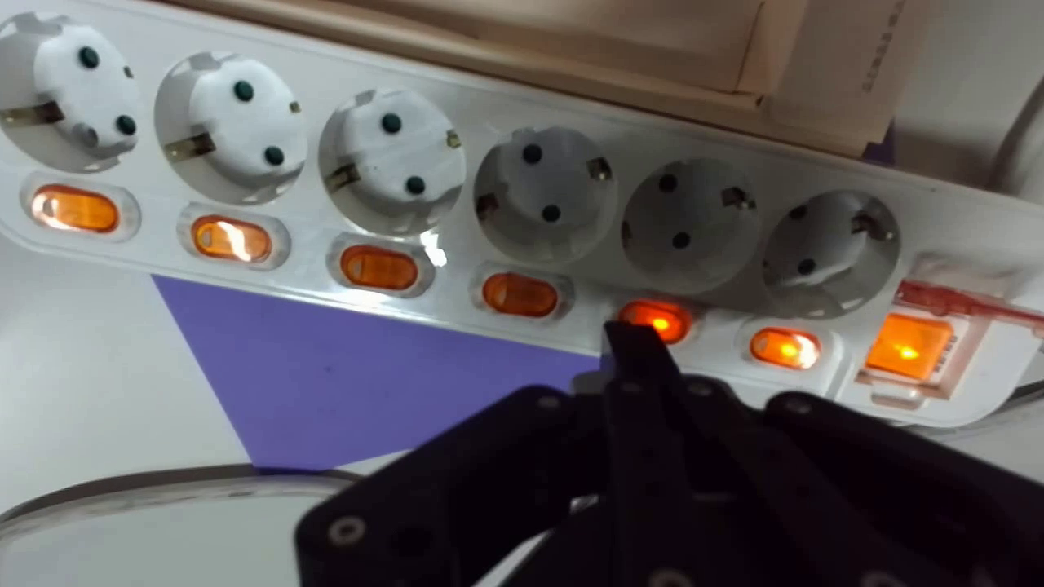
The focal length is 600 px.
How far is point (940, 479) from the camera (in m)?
0.10
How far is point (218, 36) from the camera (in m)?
0.15
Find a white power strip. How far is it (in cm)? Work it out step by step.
Pixel: (727, 225)
Endpoints: (487, 335), (540, 90)
Size in the image = √((540 − 487)² + (335 − 90)²) = 251 px
Actual size ≈ 7.2 cm
Depth = focal length × actual size ÷ size in the image = 600 × 7.2 ÷ 251 = 17.2 cm
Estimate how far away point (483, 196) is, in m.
0.17
